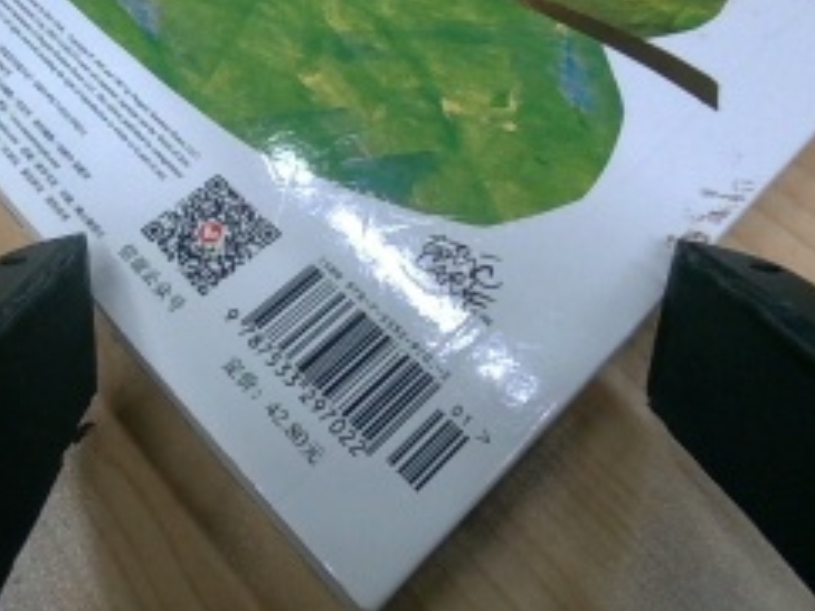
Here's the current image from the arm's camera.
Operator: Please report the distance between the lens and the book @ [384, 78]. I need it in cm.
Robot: The book @ [384, 78] sits about 11.7 centimetres away.
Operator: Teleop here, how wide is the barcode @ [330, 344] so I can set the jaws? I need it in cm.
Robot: Probably around 1.3 centimetres.
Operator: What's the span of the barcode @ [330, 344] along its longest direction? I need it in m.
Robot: close to 0.024 metres
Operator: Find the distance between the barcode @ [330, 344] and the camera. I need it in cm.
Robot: I'd estimate 9.7 centimetres.
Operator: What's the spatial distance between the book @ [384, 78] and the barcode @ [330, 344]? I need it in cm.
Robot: About 4.5 centimetres.
